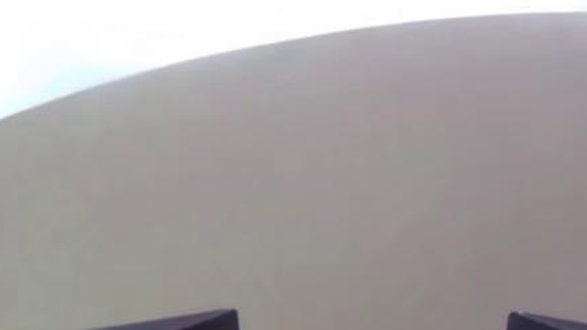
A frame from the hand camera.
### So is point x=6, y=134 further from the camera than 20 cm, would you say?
Yes

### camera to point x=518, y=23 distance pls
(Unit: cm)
About 57.1 cm

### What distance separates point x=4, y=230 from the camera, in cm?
About 38.9 cm

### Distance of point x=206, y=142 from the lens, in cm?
About 44.5 cm

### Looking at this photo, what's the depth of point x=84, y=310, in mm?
About 358 mm

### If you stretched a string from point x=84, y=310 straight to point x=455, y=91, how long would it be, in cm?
About 44.1 cm

